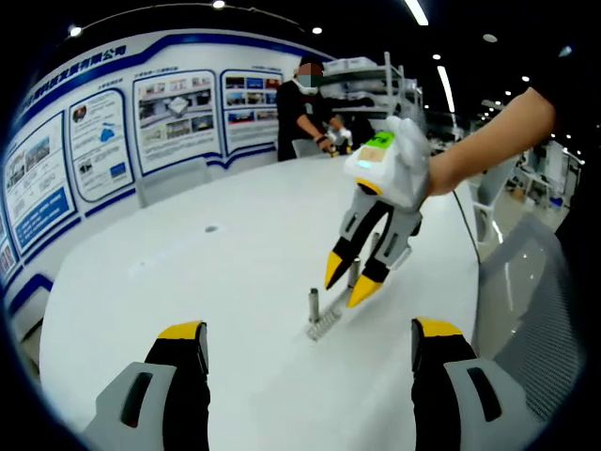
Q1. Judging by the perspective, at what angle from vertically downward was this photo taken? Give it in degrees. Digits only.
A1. 62

